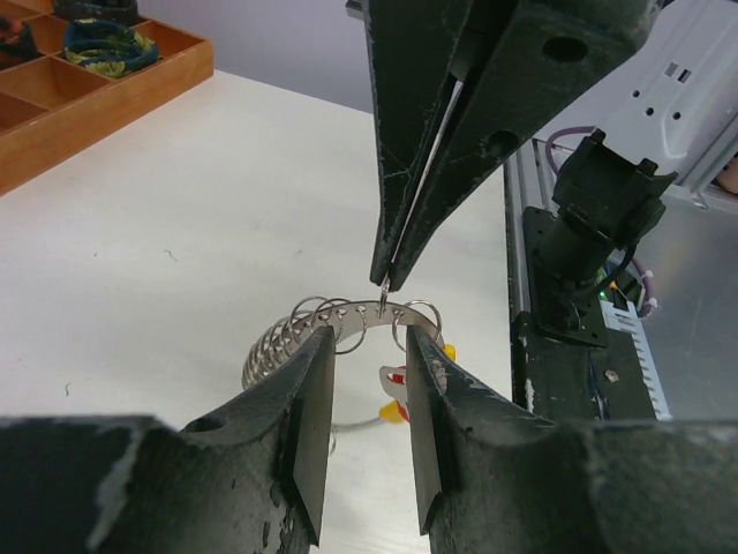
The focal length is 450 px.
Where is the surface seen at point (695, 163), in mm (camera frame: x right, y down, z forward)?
(487, -172, 677)

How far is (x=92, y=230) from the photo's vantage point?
1.271 ft

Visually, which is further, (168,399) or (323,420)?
(168,399)

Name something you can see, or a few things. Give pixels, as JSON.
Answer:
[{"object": "yellow tag", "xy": [393, 412]}, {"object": "red tag", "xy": [393, 376]}]

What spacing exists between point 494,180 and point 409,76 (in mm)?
523

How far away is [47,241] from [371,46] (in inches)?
15.20

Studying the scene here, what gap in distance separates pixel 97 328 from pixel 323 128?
377 mm

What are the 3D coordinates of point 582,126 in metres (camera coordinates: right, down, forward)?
(0.313, -0.226, 0.675)

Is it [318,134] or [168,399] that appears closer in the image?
[168,399]

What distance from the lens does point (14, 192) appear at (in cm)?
39.8

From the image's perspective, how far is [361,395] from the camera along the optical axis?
33.3 centimetres

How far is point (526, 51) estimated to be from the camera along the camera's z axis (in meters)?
0.081

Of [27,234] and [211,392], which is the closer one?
[211,392]

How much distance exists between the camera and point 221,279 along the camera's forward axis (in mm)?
380

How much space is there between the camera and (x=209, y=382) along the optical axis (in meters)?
0.314

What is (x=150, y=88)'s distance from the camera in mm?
518

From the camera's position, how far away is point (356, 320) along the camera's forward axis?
180mm

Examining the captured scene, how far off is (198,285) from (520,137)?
0.324 metres
